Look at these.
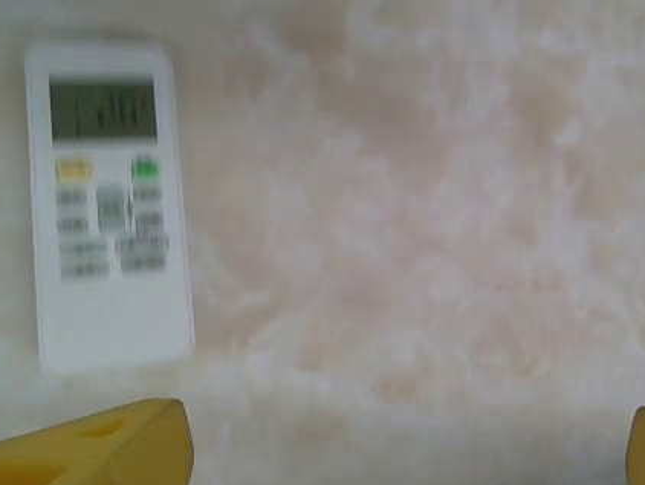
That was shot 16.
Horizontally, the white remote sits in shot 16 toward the left.
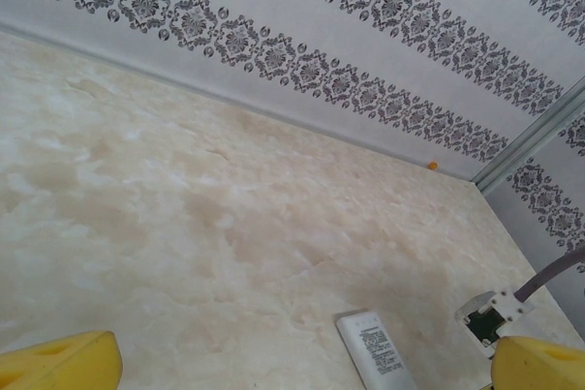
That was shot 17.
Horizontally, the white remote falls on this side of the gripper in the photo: right
